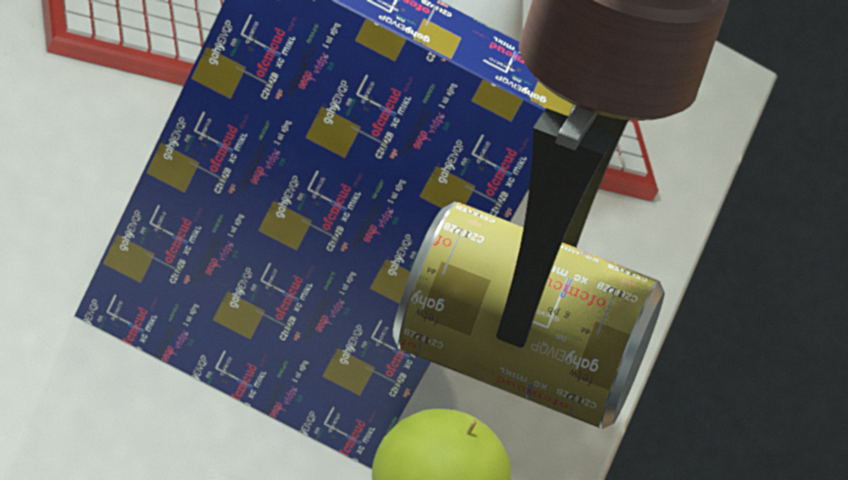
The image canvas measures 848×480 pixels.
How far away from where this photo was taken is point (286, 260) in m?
1.940

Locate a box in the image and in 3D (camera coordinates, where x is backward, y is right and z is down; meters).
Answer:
(314, 202), at (-1.915, -0.061, -0.021)

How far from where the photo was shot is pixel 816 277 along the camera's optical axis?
378.4 cm

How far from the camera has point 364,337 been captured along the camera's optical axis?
1.955 m

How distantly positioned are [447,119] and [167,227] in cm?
18.7

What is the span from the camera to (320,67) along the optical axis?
1.868 metres

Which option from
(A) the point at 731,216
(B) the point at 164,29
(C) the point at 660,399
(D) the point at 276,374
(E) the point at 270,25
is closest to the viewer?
(E) the point at 270,25

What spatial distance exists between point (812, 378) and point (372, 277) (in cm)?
176.3

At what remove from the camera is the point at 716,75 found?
249.8cm

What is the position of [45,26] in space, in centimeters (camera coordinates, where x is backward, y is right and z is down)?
(-219.5, -24.1, -13.6)

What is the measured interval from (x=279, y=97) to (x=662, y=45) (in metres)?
0.439

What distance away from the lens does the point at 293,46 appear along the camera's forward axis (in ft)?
6.120

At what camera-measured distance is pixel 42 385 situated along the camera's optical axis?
6.366ft

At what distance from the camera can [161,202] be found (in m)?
1.940

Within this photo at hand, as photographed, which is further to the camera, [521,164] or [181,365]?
[181,365]

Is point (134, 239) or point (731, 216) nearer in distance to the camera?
point (134, 239)

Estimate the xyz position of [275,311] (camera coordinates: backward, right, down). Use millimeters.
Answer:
(-1960, -85, 41)

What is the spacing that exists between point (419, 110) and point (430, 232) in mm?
290
